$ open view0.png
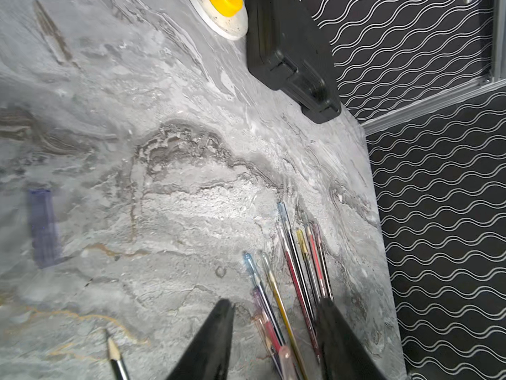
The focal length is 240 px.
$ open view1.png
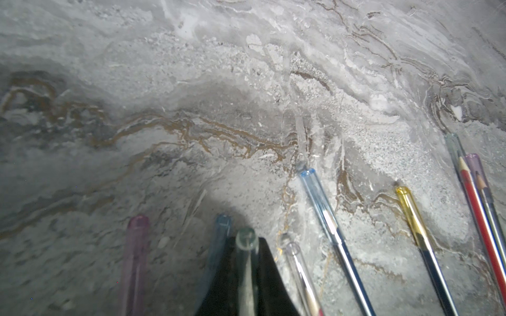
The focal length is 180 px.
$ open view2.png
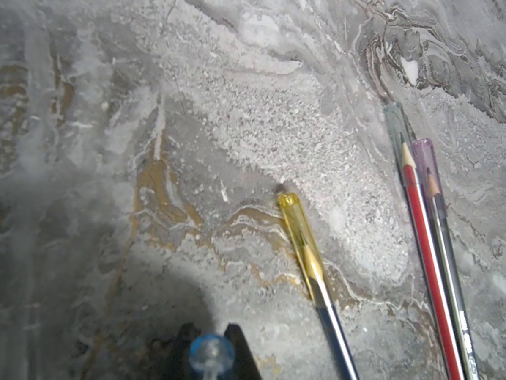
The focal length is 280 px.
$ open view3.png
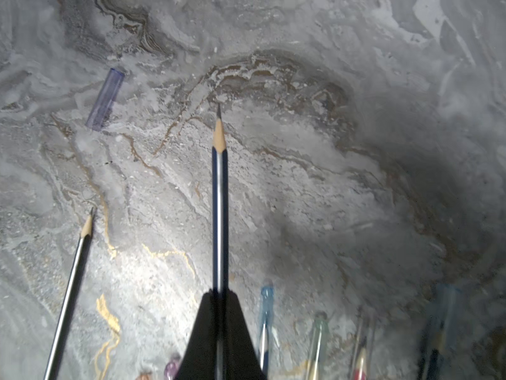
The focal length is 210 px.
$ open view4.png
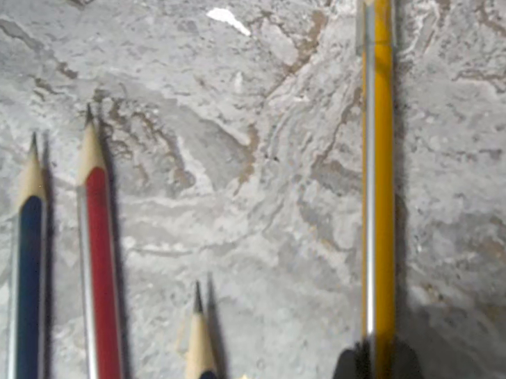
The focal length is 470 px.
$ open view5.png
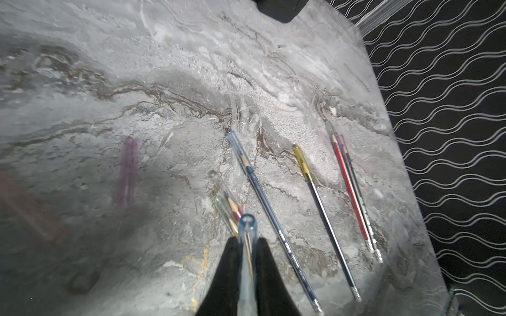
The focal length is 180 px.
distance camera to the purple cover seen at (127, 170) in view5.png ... 13 cm
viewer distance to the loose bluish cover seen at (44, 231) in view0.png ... 17 cm
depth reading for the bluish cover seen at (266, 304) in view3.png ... 15 cm
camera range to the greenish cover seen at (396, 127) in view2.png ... 18 cm
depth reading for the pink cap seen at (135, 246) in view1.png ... 8 cm
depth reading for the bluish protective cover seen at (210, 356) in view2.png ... 8 cm
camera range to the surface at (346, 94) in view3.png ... 17 cm
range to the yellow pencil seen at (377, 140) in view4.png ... 10 cm
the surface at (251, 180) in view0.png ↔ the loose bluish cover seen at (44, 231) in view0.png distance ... 21 cm
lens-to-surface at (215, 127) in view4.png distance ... 12 cm
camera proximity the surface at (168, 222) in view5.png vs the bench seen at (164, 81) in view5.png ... the surface at (168, 222) in view5.png
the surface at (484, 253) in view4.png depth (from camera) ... 9 cm
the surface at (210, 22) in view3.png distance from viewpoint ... 16 cm
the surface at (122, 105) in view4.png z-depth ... 14 cm
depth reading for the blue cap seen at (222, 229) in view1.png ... 10 cm
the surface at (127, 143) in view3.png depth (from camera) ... 15 cm
